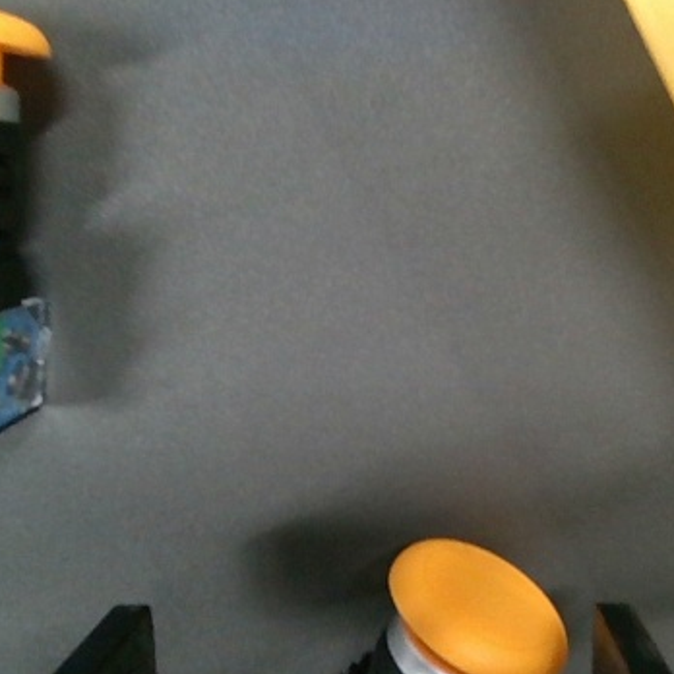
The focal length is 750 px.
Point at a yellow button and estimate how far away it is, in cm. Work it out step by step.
Pixel: (473, 611)
Edges: (394, 565), (562, 666)
Span in the image = √((562 - 394)² + (666 - 565)²) = 196 px
Real span ≈ 3.7 cm
Distance = focal length · real span / span in the image = 750 · 3.7 / 196 = 14.2 cm
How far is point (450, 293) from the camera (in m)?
0.155
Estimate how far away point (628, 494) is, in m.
0.164
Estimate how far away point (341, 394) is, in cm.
16.0
